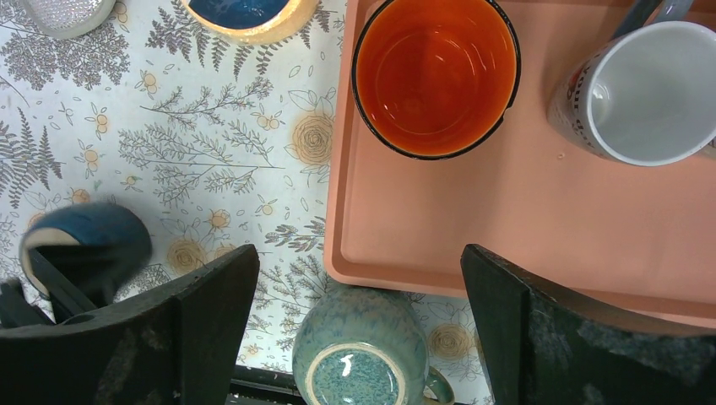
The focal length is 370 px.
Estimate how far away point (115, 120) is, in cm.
32.3
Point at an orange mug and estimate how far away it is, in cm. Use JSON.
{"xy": [436, 55], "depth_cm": 26.4}
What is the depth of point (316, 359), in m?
0.258
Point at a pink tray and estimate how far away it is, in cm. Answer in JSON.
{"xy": [603, 224], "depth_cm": 28.1}
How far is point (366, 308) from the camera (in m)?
0.267
